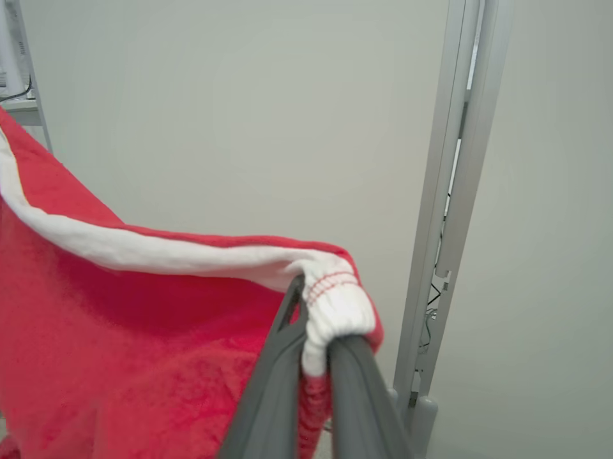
(1) Along the viewing direction, how far away is point (569, 288)?
[A] 40 centimeters
[B] 25 centimeters
Solution: A
(2) Along the viewing direction, how far away is point (197, 57)?
[A] 29 centimeters
[B] 53 centimeters
Solution: B
(3) Along the viewing direction, how far away is point (501, 377)?
[A] 69 centimeters
[B] 32 centimeters
[C] 47 centimeters
[D] 102 centimeters
Solution: C
(4) Along the viewing direction, how far away is point (547, 107)?
[A] 36 centimeters
[B] 90 centimeters
[C] 57 centimeters
Solution: A
(5) Along the viewing direction, how far away is point (207, 136)?
[A] 21 centimeters
[B] 35 centimeters
[C] 57 centimeters
[D] 13 centimeters
Solution: C
